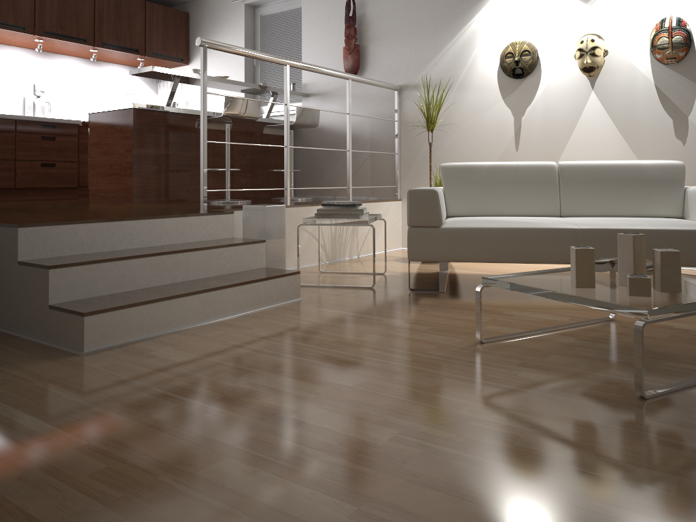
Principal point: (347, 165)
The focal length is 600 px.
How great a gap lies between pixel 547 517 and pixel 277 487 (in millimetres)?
525

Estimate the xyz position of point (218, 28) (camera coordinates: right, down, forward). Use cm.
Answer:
(-151, -160, 693)

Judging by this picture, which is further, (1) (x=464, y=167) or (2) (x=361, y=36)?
(2) (x=361, y=36)

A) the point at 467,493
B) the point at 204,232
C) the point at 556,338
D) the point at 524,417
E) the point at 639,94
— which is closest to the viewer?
the point at 467,493

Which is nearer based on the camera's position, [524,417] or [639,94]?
[524,417]

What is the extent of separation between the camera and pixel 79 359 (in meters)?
2.10

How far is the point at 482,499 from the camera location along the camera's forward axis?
3.82 ft

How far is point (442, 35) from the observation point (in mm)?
5223

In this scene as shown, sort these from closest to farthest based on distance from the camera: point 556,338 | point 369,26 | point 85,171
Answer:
1. point 556,338
2. point 369,26
3. point 85,171

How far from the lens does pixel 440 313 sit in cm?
279

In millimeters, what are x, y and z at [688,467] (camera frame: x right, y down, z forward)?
(739, 654, 1290)

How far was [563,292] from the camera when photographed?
1974mm

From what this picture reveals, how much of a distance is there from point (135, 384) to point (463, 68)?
13.0ft

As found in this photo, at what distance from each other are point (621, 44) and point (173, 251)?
3.48m

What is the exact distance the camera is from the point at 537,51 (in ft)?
15.5

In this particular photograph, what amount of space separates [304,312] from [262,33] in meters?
4.51

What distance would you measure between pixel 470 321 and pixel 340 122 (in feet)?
11.4

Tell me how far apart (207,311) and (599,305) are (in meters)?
1.62

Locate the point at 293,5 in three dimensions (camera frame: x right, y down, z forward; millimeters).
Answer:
(-592, -1738, 6438)

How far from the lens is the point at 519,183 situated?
12.2ft

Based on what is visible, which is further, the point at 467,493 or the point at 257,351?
the point at 257,351

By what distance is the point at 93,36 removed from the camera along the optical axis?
20.4ft

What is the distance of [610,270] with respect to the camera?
238 centimetres
